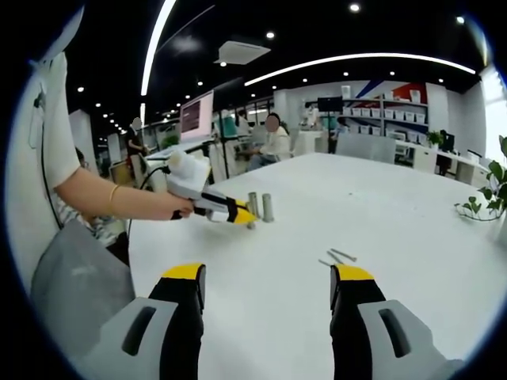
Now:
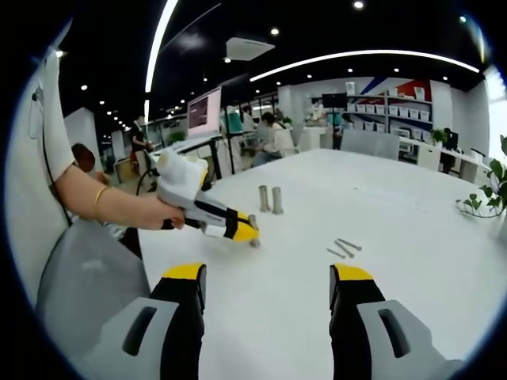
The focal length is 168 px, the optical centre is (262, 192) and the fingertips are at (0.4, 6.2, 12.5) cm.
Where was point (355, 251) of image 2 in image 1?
[348, 261]
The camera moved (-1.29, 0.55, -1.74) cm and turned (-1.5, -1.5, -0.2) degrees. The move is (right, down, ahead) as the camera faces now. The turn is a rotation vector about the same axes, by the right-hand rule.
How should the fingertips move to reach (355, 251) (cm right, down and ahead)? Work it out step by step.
Same point in image 1: (348, 261)
Lens distortion: too large to triangulate
Estimated depth: about 25.3 cm
Right of the camera: about 16.5 cm
Down from the camera: about 10.4 cm
Offset = (right, down, depth) - fingertips = (16.5, 10.4, 25.3) - (0.4, 6.2, 12.5) = (16.1, 4.2, 12.8) cm
Between the fingers? no
